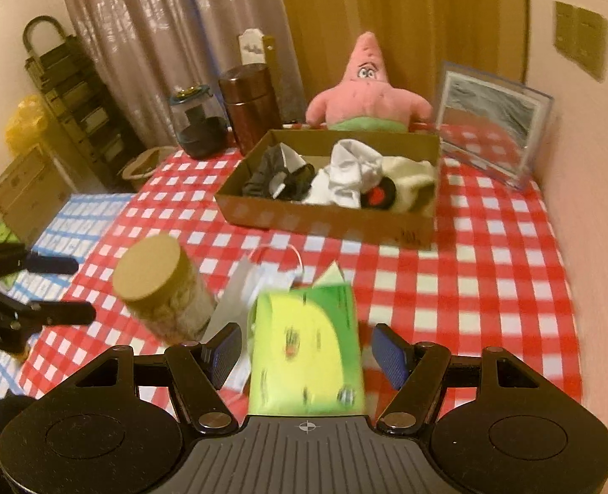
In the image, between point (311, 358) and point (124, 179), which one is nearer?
point (311, 358)

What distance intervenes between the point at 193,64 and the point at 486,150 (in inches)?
63.20

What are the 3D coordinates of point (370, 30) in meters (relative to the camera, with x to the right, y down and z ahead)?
(0.133, -0.438, 0.517)

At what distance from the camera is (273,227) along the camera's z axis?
49.0 centimetres

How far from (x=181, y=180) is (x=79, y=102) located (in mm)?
1876

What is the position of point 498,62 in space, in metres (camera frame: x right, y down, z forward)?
(0.393, -0.380, 0.468)

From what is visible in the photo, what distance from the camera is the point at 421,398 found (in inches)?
2.49

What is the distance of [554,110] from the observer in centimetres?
35.8

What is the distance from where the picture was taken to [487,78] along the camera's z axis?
407 mm

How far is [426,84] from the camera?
0.570 m

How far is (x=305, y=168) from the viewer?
0.513 meters

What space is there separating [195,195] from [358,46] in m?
0.449

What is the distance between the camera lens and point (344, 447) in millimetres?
48

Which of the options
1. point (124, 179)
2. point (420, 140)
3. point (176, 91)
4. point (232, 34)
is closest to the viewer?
point (420, 140)

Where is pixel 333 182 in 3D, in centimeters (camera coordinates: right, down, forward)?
(4.1, -9.0, 43.4)

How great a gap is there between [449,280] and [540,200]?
25.0 cm

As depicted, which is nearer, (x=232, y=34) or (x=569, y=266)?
(x=569, y=266)

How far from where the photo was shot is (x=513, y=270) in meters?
0.352

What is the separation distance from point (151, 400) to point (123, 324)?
0.540 feet

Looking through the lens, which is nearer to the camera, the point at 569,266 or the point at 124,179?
the point at 569,266

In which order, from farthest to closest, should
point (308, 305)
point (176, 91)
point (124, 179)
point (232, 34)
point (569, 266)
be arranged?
point (124, 179), point (176, 91), point (232, 34), point (569, 266), point (308, 305)

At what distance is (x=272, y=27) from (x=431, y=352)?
64.42 inches

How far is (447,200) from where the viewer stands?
1.521 feet
